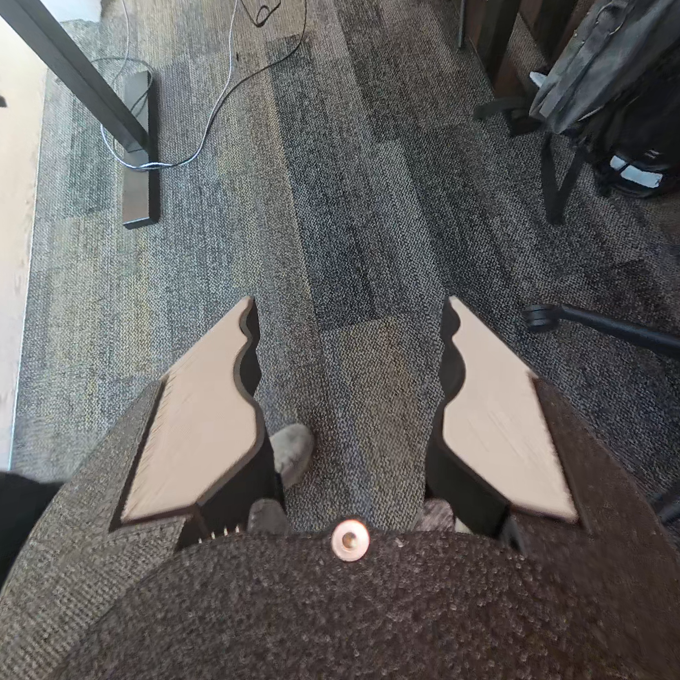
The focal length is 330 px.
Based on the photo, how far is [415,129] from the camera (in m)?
0.876

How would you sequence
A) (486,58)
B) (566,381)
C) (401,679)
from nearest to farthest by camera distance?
(401,679) < (566,381) < (486,58)

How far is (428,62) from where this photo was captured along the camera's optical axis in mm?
930

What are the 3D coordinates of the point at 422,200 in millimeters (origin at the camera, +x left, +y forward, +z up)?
(-214, 817, 361)

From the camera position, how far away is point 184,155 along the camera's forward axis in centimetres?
95.5

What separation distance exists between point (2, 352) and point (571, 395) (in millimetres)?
1327

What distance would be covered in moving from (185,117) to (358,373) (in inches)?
37.13

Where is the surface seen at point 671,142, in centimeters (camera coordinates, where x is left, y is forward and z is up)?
(-67.2, 61.9, 40.3)

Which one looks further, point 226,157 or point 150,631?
point 226,157

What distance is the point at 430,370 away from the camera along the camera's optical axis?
711 mm

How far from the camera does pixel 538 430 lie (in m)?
0.074

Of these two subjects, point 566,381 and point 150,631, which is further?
point 566,381

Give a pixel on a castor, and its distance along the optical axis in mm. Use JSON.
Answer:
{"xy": [538, 317], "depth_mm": 665}

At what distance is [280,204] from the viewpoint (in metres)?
0.869

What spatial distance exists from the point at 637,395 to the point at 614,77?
0.604 metres

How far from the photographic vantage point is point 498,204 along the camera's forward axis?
2.581ft

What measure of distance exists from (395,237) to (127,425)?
0.797 metres

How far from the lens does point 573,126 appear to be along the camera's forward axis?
2.597 feet

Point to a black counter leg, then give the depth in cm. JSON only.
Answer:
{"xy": [60, 51], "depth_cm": 69.9}
